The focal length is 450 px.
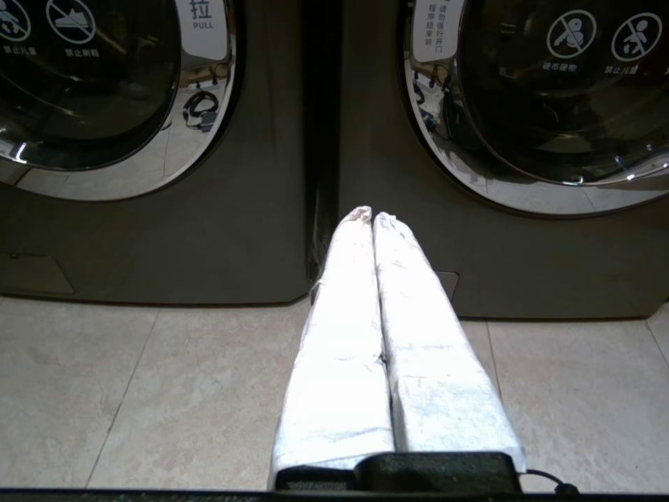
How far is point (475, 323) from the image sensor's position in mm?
927

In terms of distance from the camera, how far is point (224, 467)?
2.385 feet

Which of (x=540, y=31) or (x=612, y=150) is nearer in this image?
(x=540, y=31)

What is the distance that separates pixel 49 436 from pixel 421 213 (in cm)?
71.2

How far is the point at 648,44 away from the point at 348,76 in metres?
0.353

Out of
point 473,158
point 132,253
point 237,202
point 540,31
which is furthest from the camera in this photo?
point 132,253

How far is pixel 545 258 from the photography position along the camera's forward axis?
2.576ft

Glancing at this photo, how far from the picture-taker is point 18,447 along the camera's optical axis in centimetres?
74.3

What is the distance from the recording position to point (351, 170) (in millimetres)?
692

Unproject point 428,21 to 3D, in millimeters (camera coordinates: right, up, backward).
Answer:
(106, 258, -522)

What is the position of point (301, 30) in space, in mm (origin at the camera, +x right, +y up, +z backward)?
(-41, 273, -571)

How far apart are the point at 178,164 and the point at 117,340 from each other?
0.425m

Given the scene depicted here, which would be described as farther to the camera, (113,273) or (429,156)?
(113,273)

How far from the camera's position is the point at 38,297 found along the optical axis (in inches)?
37.29

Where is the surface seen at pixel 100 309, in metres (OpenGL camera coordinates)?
(-0.479, -0.118, -0.935)

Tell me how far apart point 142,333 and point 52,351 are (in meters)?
0.167

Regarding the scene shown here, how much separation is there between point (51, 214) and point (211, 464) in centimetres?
48.3

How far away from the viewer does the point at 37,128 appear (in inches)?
25.31

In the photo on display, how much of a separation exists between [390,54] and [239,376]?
1.932 feet

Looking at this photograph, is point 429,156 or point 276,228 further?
point 276,228

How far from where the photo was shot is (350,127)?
644mm

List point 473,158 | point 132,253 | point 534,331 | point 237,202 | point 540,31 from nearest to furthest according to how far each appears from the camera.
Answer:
point 540,31, point 473,158, point 237,202, point 132,253, point 534,331

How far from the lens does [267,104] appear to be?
619mm
